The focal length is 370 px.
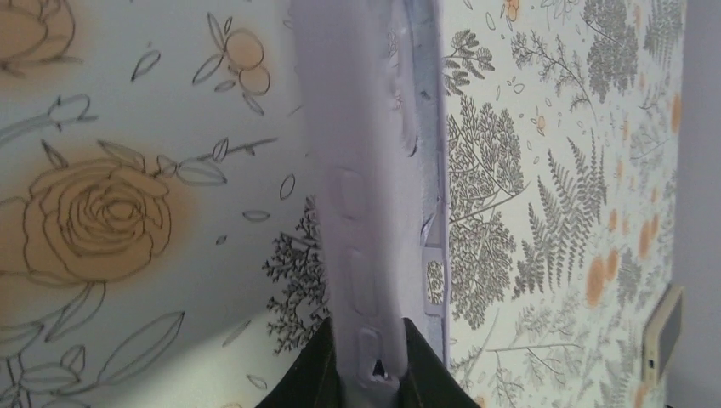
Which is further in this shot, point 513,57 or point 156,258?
point 513,57

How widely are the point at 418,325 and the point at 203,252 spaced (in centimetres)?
9.2

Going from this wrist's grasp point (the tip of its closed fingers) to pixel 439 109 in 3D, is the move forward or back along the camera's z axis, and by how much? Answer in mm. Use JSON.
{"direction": "forward", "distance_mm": 51}

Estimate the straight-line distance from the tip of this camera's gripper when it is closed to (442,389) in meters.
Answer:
0.04

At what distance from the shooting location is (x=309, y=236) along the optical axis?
112 millimetres

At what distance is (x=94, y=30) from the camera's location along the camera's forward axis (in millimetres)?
74

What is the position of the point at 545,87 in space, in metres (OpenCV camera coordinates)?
(0.104, -0.065, 0.208)

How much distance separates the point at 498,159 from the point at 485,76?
0.04 meters

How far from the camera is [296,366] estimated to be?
65mm

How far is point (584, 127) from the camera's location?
250 millimetres

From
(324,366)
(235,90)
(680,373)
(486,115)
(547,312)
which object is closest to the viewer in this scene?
(324,366)

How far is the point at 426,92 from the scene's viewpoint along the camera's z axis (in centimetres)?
13.9

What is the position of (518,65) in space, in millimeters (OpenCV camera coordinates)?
(79, -70, 186)

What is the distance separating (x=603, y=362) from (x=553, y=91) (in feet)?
0.83

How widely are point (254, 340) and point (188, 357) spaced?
0.058 feet

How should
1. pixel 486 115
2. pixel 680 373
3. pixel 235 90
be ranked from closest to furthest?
pixel 235 90
pixel 486 115
pixel 680 373

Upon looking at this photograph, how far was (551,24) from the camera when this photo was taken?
20.7 cm

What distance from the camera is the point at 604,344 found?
12.57 inches

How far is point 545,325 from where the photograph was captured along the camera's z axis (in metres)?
0.23

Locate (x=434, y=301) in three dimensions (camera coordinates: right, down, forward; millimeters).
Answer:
(30, 41, 155)

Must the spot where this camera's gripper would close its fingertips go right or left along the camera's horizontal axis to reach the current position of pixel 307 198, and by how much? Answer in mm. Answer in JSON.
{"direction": "left", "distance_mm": 18}

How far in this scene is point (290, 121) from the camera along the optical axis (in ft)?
0.34

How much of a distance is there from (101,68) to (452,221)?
13.1 centimetres

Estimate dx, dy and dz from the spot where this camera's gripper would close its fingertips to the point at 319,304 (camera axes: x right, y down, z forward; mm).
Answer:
(-15, -2, 21)

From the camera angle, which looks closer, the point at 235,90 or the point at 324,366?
the point at 324,366

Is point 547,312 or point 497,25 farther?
point 547,312

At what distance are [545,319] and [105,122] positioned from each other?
0.25 m
